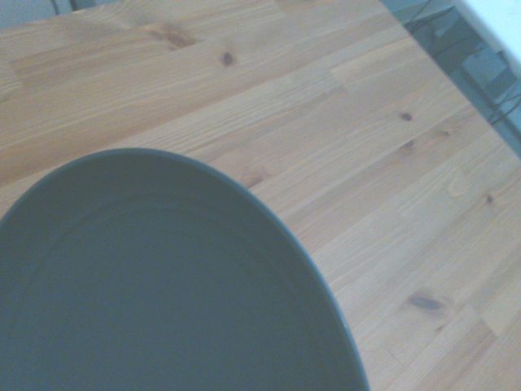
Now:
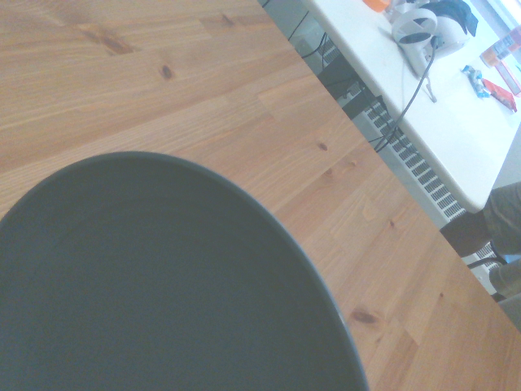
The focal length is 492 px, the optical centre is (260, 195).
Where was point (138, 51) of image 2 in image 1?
[200, 42]
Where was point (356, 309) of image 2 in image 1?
[416, 294]
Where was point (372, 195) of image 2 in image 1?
[467, 167]
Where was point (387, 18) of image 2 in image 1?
out of view
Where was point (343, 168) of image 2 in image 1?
[430, 139]
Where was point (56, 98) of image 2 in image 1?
[114, 96]
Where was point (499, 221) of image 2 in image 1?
out of view
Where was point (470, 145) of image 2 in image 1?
out of view
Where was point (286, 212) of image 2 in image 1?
[342, 190]
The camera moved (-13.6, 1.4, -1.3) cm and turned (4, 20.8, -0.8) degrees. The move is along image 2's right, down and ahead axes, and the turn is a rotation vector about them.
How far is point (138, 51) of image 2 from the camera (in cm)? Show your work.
In image 1: (200, 42)
Lens distortion: small
Corrected for the turn = (200, 42) rotated by (-4, -20.8, 0.8) degrees = (7, 61)
Parallax in x = 7 - 138 = -131 px
Pixels from centre = 7 - 260 = -253 px
Depth = (focal length × move right - pixels from centre × move ahead) / parallax = (492 × (-13.6) - (-253) × (-1.3)) / (-131) = (-6691.2 - 328.9) / (-131) = -7020.1 / (-131) = 53.6 cm
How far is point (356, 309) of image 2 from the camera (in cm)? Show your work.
In image 1: (416, 294)
Lens distortion: small
Corrected for the turn = (416, 294) rotated by (-4, -20.8, 0.8) degrees = (232, 326)
Parallax in x = 232 - 356 = -124 px
Pixels from centre = 232 - 260 = -28 px
Depth = (focal length × move right - pixels from centre × move ahead) / parallax = (492 × (-13.6) - (-28) × (-1.3)) / (-124) = (-6691.2 - 36.4) / (-124) = -6727.6 / (-124) = 54.3 cm
